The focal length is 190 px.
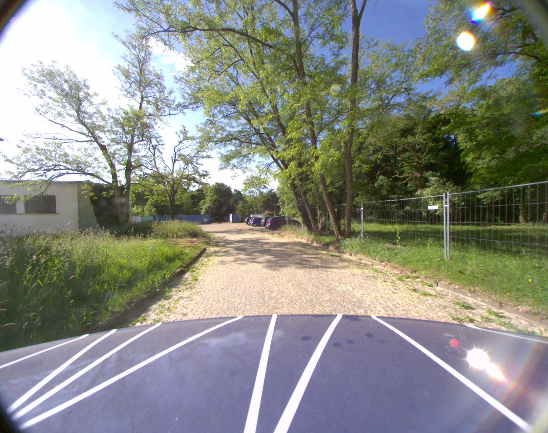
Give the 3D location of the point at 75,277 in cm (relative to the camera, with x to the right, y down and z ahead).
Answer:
(-386, 114, 372)

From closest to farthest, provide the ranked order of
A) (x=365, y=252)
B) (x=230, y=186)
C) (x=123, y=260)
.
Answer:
1. (x=123, y=260)
2. (x=365, y=252)
3. (x=230, y=186)

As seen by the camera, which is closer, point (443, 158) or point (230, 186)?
point (443, 158)

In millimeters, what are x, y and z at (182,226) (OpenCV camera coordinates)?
(-7912, 719, 16549)

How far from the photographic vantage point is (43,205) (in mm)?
14501

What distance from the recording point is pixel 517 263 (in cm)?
526

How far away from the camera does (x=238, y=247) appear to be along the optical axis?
1119 centimetres

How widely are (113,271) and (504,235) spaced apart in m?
16.2

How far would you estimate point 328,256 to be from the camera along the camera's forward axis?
780 centimetres

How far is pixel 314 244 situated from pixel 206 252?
5.94 meters

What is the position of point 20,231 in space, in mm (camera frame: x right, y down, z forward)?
(-18573, 940, 14026)

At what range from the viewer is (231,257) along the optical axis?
27.9 feet

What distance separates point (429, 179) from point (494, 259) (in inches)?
1004

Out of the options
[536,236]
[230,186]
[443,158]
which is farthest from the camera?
[230,186]

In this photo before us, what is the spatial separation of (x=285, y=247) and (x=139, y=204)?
223 ft

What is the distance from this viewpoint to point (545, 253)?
22.1ft

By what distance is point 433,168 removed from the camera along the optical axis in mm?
28964

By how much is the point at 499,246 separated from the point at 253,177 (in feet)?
53.5

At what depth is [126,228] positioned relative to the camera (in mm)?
16215

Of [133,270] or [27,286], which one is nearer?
[27,286]

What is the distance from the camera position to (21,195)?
14.1 metres

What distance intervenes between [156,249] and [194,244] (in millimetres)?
6938

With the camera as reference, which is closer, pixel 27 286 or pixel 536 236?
pixel 27 286
